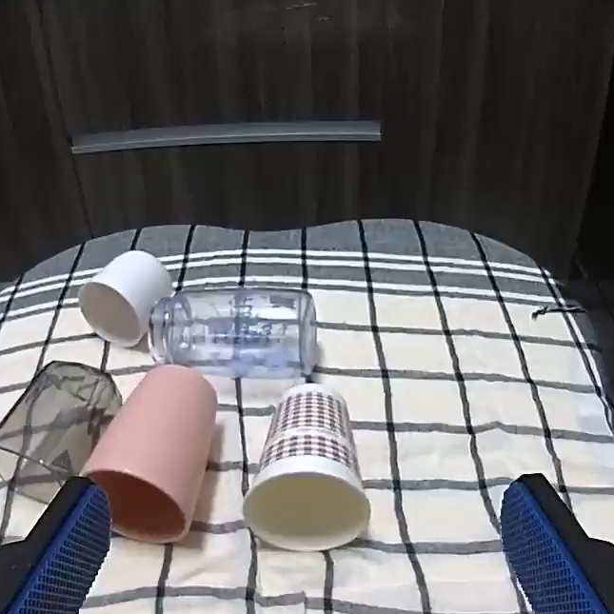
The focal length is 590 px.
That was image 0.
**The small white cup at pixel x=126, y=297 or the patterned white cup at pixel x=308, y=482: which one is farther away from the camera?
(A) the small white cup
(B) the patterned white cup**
A

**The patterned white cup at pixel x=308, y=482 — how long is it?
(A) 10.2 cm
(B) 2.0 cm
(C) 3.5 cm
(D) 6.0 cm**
A

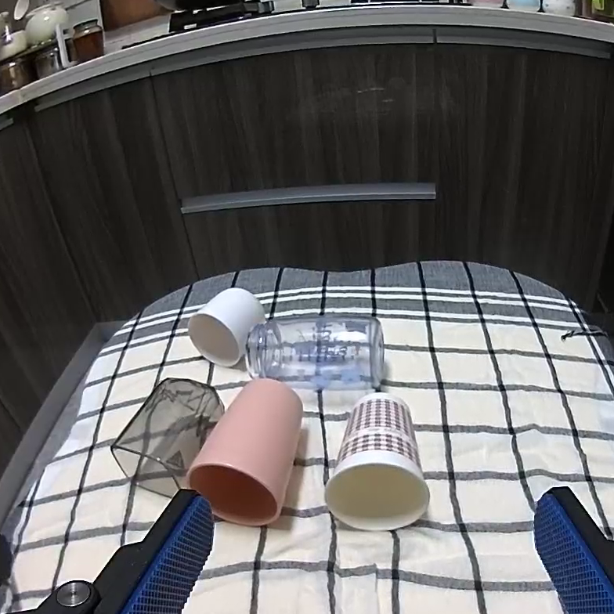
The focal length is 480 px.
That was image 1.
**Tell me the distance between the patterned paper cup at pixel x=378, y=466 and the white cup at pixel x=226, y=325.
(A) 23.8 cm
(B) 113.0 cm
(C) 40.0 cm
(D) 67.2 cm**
A

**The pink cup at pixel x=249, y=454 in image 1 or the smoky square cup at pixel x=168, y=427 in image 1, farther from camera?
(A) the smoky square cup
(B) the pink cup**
A

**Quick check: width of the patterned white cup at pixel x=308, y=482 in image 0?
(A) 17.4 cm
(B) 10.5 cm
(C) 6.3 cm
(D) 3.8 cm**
C

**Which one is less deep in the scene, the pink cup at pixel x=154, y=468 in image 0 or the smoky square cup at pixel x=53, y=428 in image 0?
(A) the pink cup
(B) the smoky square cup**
A

